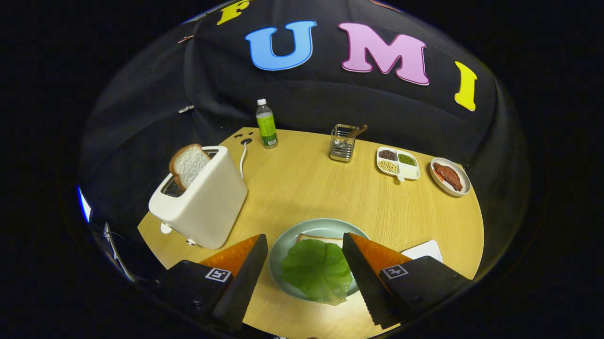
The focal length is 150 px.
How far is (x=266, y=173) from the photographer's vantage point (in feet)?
1.549

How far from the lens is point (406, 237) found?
0.882ft

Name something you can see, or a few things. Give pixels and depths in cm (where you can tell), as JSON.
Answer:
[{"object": "green-labelled bottle", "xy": [266, 124], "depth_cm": 50.7}, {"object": "white toaster", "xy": [203, 200], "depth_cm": 21.7}, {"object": "green leaf", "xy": [317, 270]}, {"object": "pale green plate", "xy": [288, 245]}, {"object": "wire utensil holder", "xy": [343, 142]}, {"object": "white tray", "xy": [424, 249], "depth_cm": 22.7}]

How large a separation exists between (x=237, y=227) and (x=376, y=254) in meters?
0.318

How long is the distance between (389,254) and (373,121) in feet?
2.029

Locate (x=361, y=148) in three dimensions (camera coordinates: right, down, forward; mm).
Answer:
(214, -124, 568)

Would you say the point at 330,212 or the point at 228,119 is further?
the point at 228,119

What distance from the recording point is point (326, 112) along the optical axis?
609mm

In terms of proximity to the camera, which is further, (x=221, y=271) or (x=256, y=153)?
(x=256, y=153)

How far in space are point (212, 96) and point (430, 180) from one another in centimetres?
114.2

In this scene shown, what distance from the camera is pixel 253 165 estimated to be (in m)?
0.503

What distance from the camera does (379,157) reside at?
1.571 ft

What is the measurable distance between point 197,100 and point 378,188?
104.4 centimetres

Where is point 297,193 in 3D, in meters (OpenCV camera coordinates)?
(-0.022, 0.052, 0.401)

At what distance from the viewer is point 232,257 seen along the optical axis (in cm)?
9.2

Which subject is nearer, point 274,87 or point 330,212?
point 330,212

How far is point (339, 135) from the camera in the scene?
51.2 centimetres

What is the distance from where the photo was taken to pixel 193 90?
1.900 feet
